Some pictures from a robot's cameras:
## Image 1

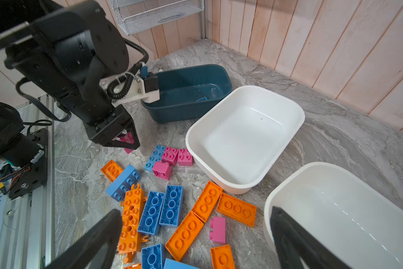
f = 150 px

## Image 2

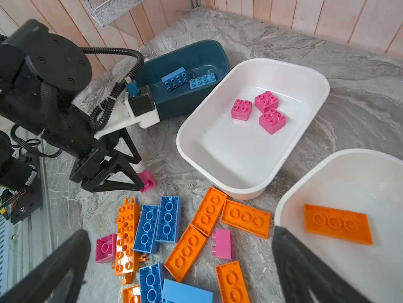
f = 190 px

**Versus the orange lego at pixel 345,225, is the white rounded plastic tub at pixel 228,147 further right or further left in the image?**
left

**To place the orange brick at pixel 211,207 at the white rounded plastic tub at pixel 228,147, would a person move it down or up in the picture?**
up

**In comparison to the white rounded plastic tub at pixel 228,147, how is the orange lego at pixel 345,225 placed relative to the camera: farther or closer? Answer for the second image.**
closer

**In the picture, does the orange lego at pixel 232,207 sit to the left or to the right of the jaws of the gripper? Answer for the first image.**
right

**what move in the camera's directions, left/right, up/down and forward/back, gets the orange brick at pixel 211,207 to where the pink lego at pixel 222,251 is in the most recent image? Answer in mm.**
right by 5, down by 33, back by 52

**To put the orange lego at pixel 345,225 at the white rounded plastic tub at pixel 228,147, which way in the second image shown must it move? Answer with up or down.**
up

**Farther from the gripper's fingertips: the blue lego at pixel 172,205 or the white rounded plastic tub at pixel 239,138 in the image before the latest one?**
white rounded plastic tub

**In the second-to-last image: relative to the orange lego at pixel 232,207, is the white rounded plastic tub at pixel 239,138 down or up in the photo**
up

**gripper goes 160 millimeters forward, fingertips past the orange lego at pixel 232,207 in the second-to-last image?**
yes

